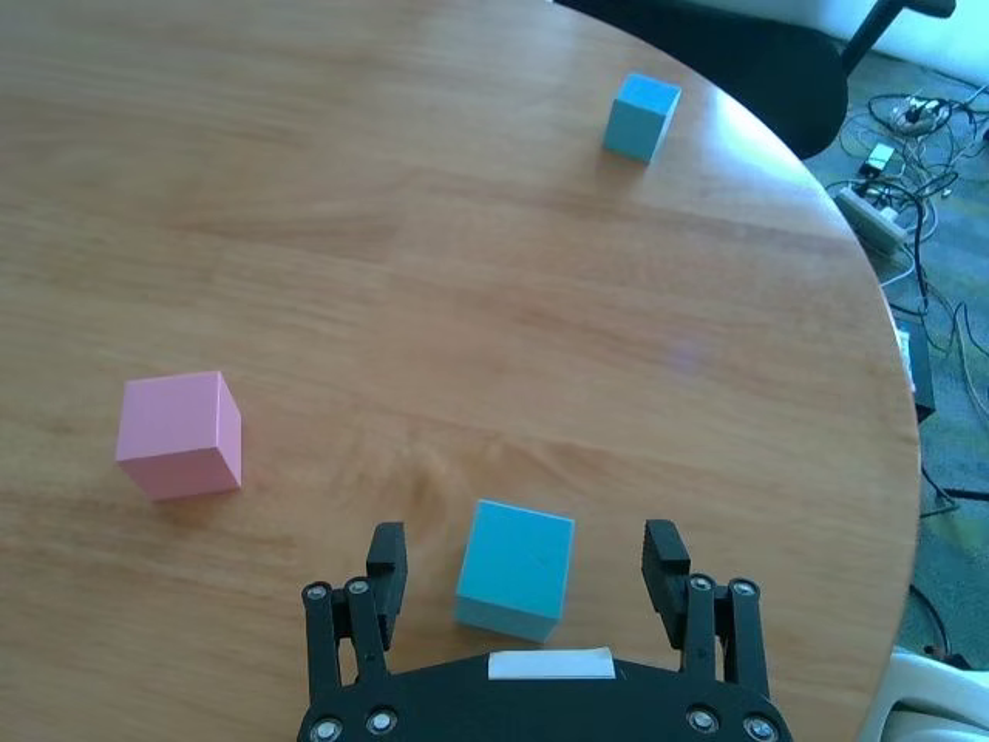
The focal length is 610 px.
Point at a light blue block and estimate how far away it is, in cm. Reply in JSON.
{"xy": [516, 569], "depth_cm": 17.2}
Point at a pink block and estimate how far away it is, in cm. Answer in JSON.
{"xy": [181, 436], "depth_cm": 18.9}
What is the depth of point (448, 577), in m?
0.201
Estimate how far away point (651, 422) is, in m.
0.242
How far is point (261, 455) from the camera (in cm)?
22.1
